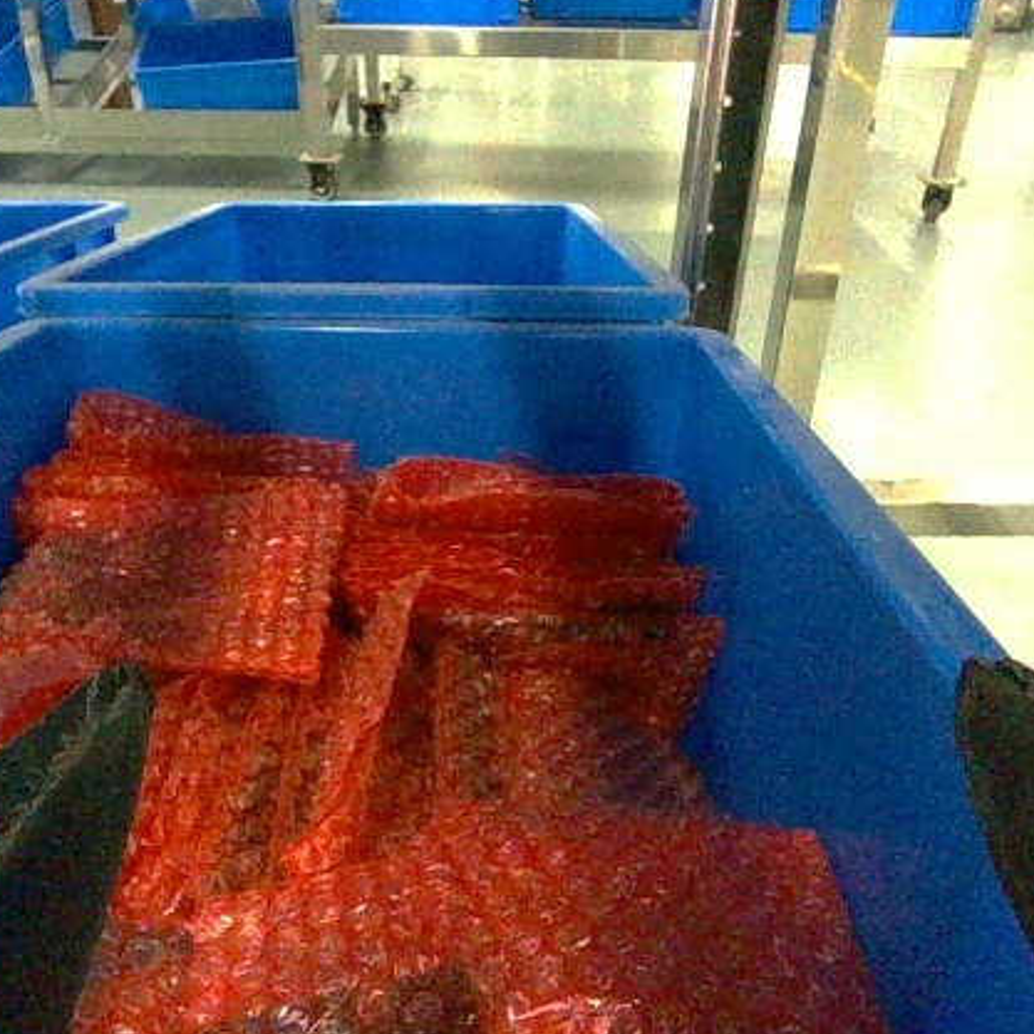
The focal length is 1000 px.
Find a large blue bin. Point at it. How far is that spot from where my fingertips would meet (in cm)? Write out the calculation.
Where the fingertips would meet: at (546, 705), depth ≈ 10.1 cm
Large blue bin: at (514, 261), depth ≈ 95.0 cm
Forward = object depth - fingertip depth = 95.0 - 10.1 = 84.9 cm
Right of the fingertips ≈ 4.5 cm
Down from the fingertips ≈ -23.0 cm
Straight-line distance = √(forward² + right² + down²) = √(84.9² + 4.5² + (-23.0)²) = 88.1 cm
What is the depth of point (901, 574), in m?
0.253
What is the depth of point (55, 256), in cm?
78.2
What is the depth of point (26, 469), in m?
0.453
